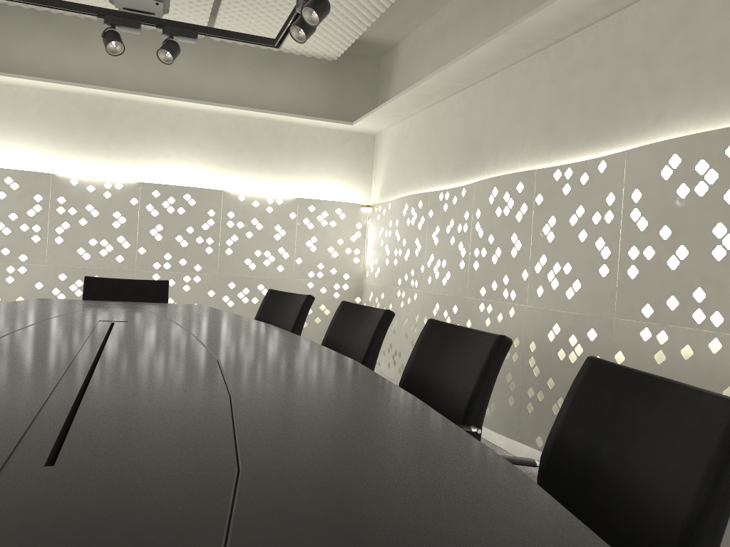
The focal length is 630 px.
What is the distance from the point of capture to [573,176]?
2.76 m

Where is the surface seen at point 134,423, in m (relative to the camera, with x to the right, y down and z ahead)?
(-0.32, 0.21, 0.89)

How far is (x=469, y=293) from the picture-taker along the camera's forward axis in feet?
11.6

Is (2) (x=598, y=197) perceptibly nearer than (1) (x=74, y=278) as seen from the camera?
Yes

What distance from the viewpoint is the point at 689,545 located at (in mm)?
783

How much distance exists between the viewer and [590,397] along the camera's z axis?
113cm

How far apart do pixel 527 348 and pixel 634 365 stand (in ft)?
2.23

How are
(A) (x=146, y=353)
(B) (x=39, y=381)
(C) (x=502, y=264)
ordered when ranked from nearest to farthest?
1. (B) (x=39, y=381)
2. (A) (x=146, y=353)
3. (C) (x=502, y=264)

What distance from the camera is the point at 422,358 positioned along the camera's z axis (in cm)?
179

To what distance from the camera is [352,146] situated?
5.34m

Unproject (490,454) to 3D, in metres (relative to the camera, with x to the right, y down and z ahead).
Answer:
(0.17, 0.24, 0.85)

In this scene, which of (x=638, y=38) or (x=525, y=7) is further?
(x=525, y=7)

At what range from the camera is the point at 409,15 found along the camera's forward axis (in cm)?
443

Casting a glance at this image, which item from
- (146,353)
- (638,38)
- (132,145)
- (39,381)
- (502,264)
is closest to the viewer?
(39,381)

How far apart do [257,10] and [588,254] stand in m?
2.70

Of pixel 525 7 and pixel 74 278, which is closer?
pixel 525 7

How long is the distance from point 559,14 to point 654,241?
1.09 metres

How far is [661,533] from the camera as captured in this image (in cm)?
84

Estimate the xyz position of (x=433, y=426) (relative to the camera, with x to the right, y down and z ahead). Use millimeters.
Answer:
(107, 238, 982)

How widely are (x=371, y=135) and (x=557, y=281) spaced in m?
2.88

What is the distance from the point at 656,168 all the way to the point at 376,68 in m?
3.53

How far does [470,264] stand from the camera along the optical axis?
11.6 ft

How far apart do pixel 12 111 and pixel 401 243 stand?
2.92m
